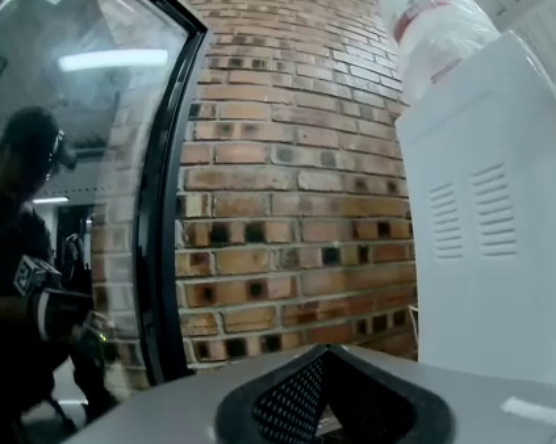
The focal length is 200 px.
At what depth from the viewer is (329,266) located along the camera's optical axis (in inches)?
16.85

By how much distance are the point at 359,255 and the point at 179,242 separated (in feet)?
1.317

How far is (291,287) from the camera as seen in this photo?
0.410 meters

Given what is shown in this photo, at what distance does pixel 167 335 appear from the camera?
0.712ft

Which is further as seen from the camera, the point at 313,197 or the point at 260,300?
the point at 313,197

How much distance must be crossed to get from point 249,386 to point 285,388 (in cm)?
1.5

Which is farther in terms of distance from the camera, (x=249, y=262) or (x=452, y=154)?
(x=249, y=262)

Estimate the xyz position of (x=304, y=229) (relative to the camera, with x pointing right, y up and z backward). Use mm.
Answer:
(58, -16, -438)

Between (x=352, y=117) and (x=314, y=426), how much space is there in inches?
25.08

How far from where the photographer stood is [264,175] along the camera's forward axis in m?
0.451

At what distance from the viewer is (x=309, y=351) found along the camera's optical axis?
8.8cm

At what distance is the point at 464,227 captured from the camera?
202 millimetres

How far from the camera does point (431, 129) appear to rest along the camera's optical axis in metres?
0.256

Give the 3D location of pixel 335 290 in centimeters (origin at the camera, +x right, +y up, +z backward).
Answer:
(12.8, -15.7, -41.8)

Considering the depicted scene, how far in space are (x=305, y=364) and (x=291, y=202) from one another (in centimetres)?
38.6

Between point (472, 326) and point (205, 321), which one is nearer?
point (472, 326)

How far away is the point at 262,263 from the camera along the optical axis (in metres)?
0.414

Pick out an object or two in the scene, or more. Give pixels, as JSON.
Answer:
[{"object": "clear water bottle", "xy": [430, 17]}]
